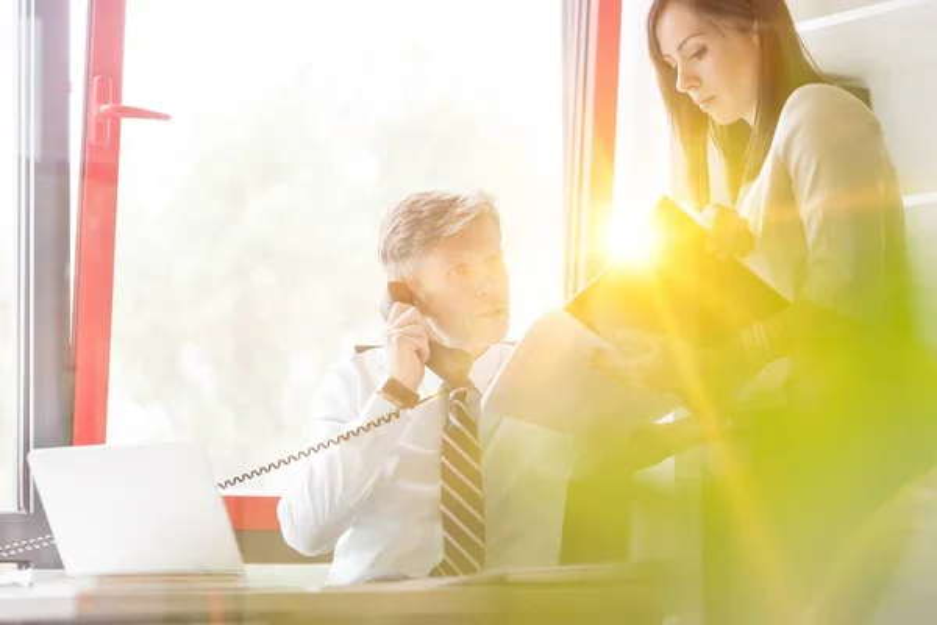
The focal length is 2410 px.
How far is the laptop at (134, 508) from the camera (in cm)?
372.4
